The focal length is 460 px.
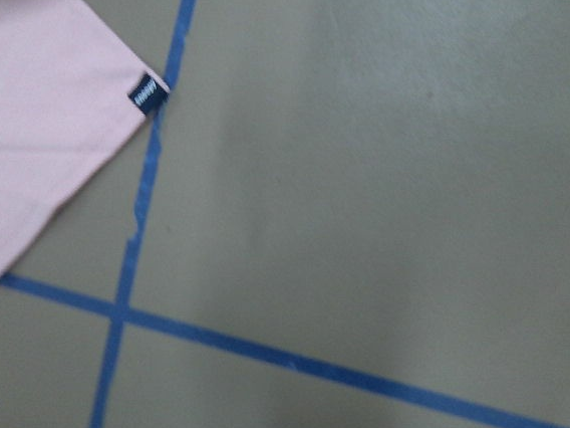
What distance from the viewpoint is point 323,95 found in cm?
27.4

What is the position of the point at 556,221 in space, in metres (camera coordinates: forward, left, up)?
(0.253, -0.148, -0.004)

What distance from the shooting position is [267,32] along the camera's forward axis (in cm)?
28.0

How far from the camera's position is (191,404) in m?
0.284

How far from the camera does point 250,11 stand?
0.924 ft

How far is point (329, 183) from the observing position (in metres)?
0.273

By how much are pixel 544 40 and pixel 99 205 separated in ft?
0.918

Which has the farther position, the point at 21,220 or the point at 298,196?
the point at 21,220

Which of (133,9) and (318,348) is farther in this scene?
(133,9)

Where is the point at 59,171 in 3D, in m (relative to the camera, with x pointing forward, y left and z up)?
(0.300, 0.146, 0.028)

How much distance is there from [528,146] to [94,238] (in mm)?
264

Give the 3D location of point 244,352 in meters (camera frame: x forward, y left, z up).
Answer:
(0.280, 0.024, -0.083)

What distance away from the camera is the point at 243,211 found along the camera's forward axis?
0.921 ft

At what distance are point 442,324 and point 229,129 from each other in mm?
168

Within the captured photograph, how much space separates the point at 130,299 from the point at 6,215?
104mm

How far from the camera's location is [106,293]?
29.4 cm

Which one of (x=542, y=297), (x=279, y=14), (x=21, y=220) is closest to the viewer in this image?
(x=542, y=297)

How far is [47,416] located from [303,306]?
181 mm

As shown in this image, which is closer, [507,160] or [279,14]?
[507,160]

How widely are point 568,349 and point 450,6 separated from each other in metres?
0.201

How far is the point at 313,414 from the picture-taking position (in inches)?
10.77

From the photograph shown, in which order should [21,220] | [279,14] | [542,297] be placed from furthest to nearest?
[21,220]
[279,14]
[542,297]

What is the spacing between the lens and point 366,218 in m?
0.269
